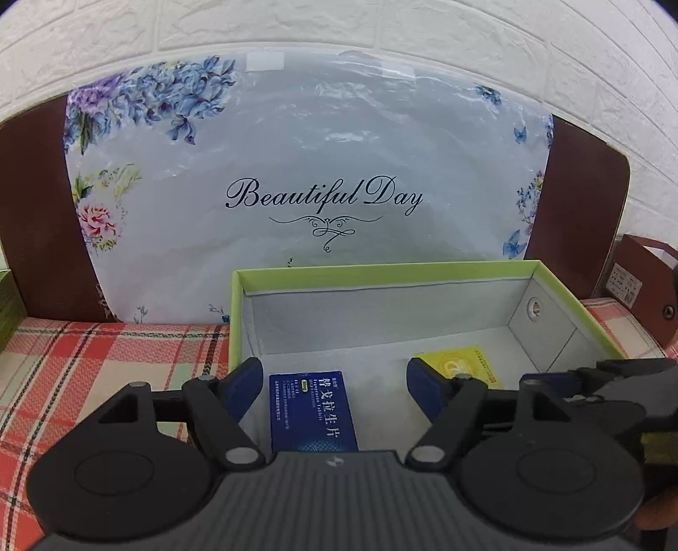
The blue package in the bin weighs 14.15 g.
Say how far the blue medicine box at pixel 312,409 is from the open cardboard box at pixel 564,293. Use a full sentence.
The Euclidean distance from the blue medicine box at pixel 312,409 to the open cardboard box at pixel 564,293 measures 237mm.
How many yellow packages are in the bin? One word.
One
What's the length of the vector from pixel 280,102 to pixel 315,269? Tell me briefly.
The 3D distance between pixel 280,102 and pixel 315,269 comes to 134mm.
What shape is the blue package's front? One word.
Rectangular
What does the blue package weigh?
14.15 g
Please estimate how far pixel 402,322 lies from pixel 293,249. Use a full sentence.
The actual distance between pixel 402,322 and pixel 293,249 is close to 117mm.
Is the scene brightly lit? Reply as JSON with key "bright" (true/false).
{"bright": true}
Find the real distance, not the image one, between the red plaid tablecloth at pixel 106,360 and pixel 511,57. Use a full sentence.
Measured point to point, the red plaid tablecloth at pixel 106,360 and pixel 511,57 are 507mm apart.
